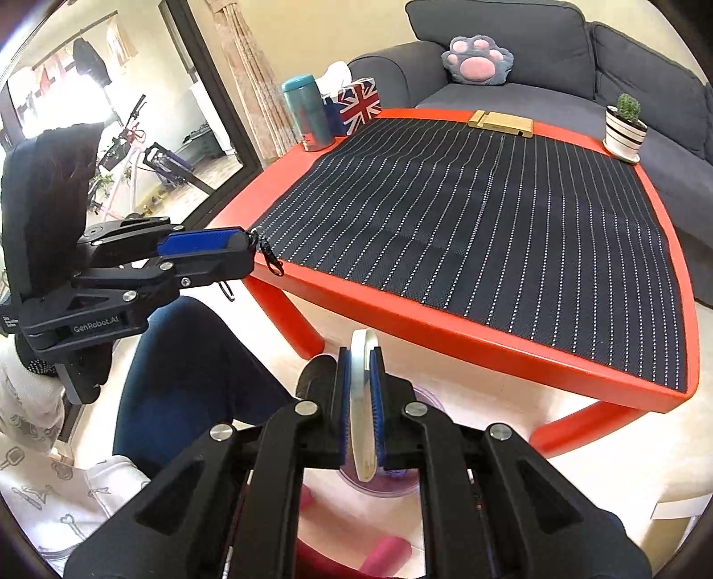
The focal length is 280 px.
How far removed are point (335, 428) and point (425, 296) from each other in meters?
0.18

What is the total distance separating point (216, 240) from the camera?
15.4cm

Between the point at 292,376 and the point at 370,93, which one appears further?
the point at 292,376

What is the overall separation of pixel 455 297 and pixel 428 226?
98 millimetres

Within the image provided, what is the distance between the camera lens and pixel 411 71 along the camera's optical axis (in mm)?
634

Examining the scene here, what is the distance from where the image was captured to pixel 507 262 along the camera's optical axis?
0.774 feet

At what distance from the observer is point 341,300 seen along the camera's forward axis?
0.27 meters

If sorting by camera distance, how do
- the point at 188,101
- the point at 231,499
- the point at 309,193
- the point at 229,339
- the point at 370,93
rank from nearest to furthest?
the point at 231,499 → the point at 229,339 → the point at 309,193 → the point at 370,93 → the point at 188,101

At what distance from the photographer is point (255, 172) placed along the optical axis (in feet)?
5.14

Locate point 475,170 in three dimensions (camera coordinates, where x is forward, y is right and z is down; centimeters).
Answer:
(32.5, 16.1, -16.1)

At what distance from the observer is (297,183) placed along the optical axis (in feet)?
1.41

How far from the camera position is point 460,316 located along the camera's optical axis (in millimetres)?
215

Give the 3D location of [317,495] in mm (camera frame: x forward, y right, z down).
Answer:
(525, -97, 508)

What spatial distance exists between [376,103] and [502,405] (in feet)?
2.60

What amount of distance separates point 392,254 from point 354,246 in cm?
4.5

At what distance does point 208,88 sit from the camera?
1101 mm

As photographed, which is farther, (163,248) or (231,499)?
(163,248)
